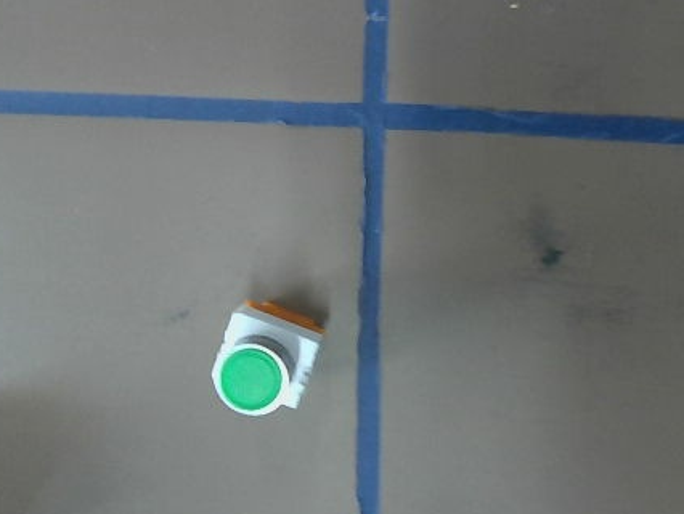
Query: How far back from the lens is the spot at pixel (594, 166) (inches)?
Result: 12.3 in.
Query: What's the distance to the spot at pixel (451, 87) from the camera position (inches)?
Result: 12.4 in.
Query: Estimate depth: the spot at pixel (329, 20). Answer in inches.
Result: 12.5 in.
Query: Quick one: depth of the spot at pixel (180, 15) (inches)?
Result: 12.8 in.
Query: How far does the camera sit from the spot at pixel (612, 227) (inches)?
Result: 12.4 in.
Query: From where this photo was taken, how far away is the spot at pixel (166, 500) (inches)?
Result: 14.0 in.
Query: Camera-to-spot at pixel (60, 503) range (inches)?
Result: 14.2 in.
